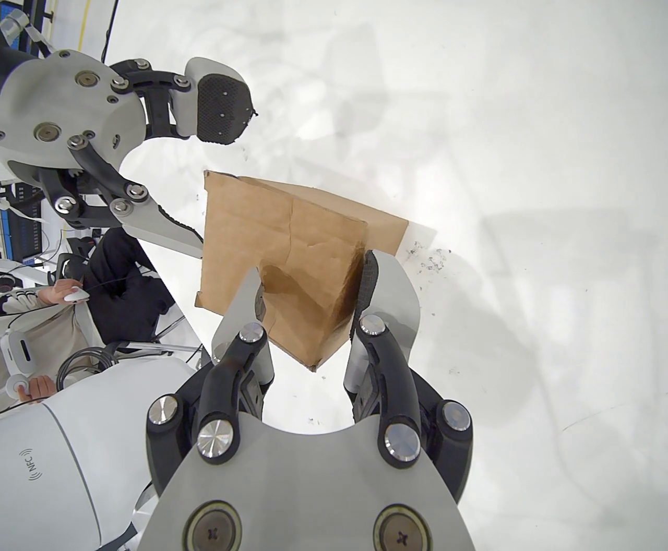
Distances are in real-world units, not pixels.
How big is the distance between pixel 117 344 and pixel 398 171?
3.564ft

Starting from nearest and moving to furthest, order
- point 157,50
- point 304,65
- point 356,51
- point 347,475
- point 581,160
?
1. point 347,475
2. point 581,160
3. point 356,51
4. point 304,65
5. point 157,50

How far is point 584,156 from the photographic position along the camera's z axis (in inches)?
4.38

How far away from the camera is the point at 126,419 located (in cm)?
32.1

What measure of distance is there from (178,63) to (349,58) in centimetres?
23.1

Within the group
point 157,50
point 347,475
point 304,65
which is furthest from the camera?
point 157,50

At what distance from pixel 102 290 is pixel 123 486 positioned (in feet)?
2.767

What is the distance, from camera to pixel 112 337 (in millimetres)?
867

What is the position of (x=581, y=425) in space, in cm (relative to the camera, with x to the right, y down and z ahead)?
(14.9, 9.4, 12.6)

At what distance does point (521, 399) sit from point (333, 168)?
0.199 m

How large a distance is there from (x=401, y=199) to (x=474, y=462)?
0.191m

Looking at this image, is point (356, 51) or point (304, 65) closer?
point (356, 51)

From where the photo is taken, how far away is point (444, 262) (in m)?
0.157

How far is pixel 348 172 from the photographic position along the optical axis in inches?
7.25

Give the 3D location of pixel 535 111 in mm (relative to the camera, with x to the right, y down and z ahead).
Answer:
(111, -78, 119)

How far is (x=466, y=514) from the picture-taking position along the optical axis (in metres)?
0.170

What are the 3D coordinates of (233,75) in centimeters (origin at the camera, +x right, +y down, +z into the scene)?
(-5.4, -11.5, 14.9)

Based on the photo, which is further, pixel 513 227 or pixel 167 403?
pixel 513 227

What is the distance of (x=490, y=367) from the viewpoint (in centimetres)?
15.0

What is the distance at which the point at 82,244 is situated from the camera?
2000mm

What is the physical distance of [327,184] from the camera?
0.195 m

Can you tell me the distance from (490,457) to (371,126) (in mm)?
240
